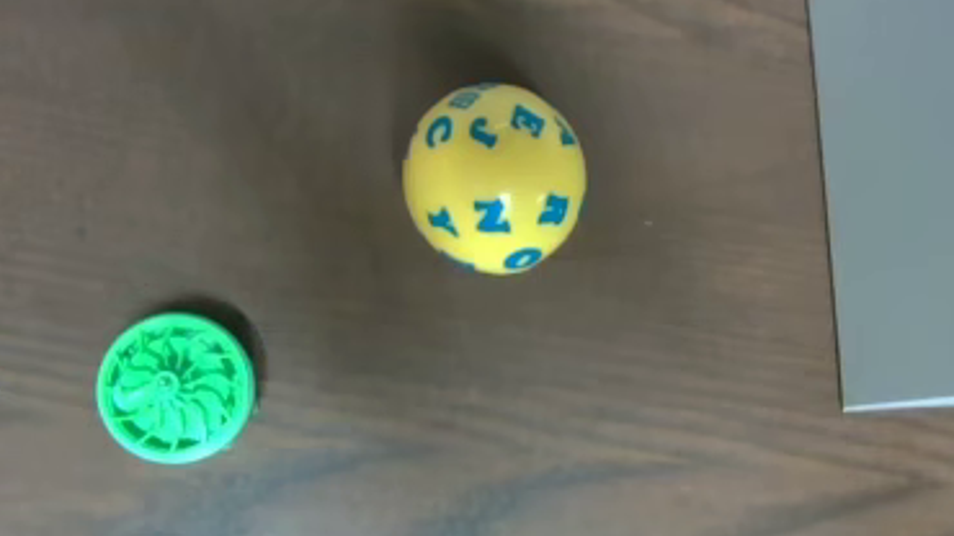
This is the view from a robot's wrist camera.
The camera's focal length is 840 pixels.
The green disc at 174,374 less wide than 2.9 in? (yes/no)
yes
